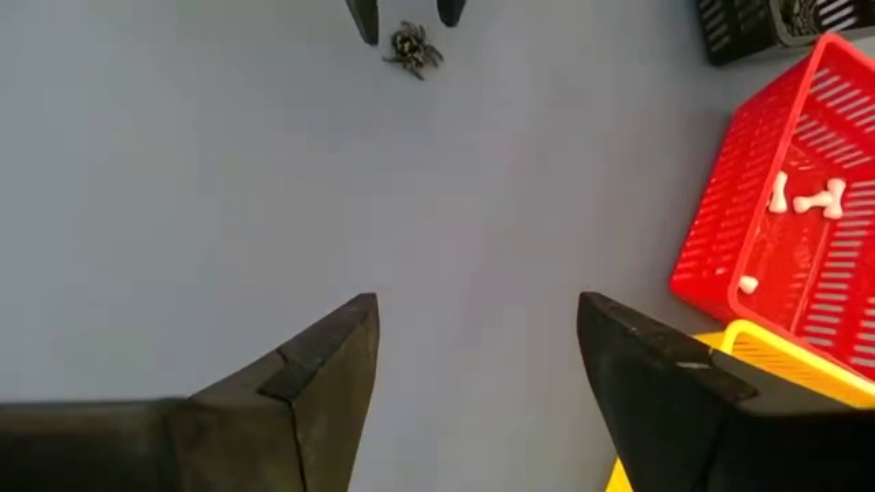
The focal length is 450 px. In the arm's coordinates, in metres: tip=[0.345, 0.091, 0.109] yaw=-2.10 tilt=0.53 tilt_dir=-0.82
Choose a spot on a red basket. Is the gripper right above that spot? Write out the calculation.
Red basket: pixel (775, 138)
Spot straight below the gripper: (420, 317)
Error right in the image ≈ 0.167 m
Error up in the image ≈ 0.085 m
Image right, in the arm's axes = (cos(yaw), sin(yaw)) = (cos(-2.10), sin(-2.10)) = (-0.505, -0.863)
Image up, in the arm's axes = (-sin(yaw), cos(yaw)) = (0.863, -0.505)
Move = error right × image right + error up × image up = 0.167 × (-0.505, -0.863) + 0.085 × (0.863, -0.505) = (-0.011, -0.187) m
New position = tip + move = (0.345, 0.091) + (-0.011, -0.187) = (0.334, -0.096) m
Length of the move = √((-0.011)² + (-0.187)²) = 0.187 m
Lined up (within 0.02 m)? 0.187 ≥ 0.02, so no
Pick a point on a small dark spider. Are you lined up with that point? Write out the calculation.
Small dark spider: pixel (414, 52)
Spot straight below the gripper: (420, 317)
Error right in the image ≈ -0.004 m
Error up in the image ≈ 0.138 m
Image right, in the arm's axes = (cos(yaw), sin(yaw)) = (cos(-2.10), sin(-2.10)) = (-0.505, -0.863)
Image up, in the arm's axes = (-sin(yaw), cos(yaw)) = (0.863, -0.505)
Move = error right × image right + error up × image up = -0.004 × (-0.505, -0.863) + 0.138 × (0.863, -0.505) = (0.121, -0.066) m
New position = tip + move = (0.345, 0.091) + (0.121, -0.066) = (0.466, 0.025) m
Length of the move = √(0.121² + (-0.066)²) = 0.138 m
Lined up (within 0.02 m)? 0.138 ≥ 0.02, so no
